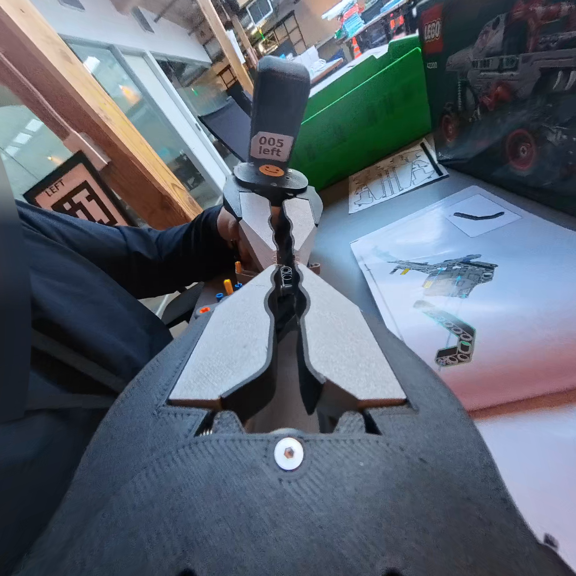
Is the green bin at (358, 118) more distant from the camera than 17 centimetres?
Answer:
yes
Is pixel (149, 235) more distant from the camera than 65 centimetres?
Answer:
no
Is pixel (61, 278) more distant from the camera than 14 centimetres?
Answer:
yes
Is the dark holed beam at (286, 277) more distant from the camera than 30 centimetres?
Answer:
no
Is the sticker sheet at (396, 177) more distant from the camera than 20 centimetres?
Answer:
yes
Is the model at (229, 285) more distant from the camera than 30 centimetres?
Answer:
no
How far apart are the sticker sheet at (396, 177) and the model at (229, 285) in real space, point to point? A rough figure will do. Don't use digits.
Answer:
twenty-seven centimetres
